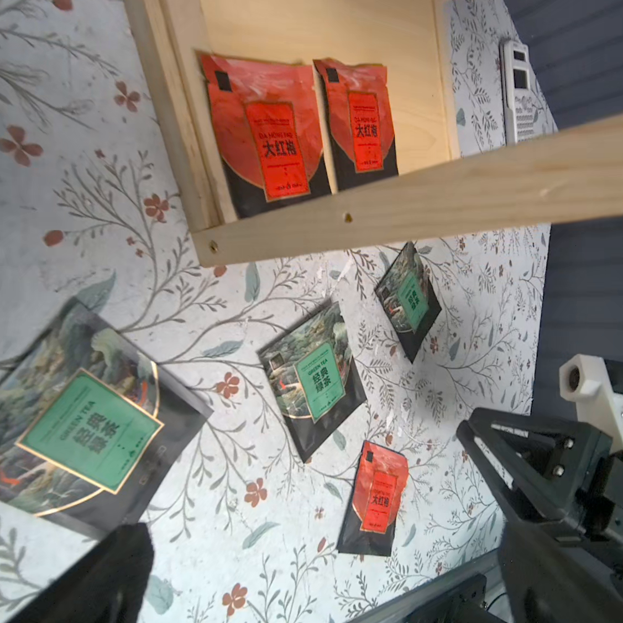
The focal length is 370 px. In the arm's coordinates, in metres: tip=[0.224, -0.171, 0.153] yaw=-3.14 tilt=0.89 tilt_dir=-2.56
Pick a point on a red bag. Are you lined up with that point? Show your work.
Red bag: pixel (263, 102)
Where the gripper would land, going straight down: (130, 432)
Error right in the image: about 0.064 m
Error up in the image: about 0.169 m
Image right, in the arm's axes = (cos(yaw), sin(yaw)) = (cos(-3.14), sin(-3.14)) = (-1.000, -0.002)
Image up, in the arm's axes = (-sin(yaw), cos(yaw)) = (0.002, -1.000)
Move = error right * image right + error up * image up = 0.064 * (-1.000, -0.002) + 0.169 * (0.002, -1.000) = (-0.064, -0.169) m
Target = tip + move = (0.224, -0.171) + (-0.064, -0.169) = (0.160, -0.340) m
Distance to move = sqrt((-0.064)^2 + (-0.169)^2) = 0.181 m
Lined up (within 0.02 m)? 0.181 >= 0.02, so no
